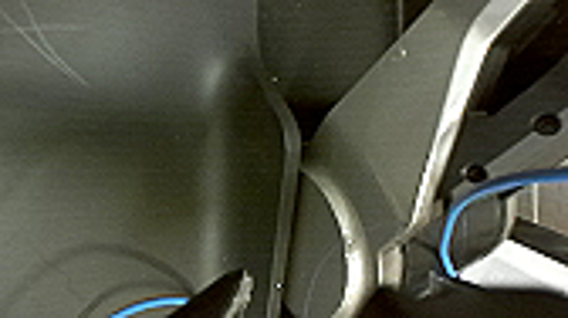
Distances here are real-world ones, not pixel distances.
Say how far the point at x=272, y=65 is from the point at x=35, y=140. Looks like 153 mm.
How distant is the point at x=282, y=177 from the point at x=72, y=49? I'd say 118 mm.
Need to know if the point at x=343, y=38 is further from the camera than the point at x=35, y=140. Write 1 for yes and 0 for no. 1
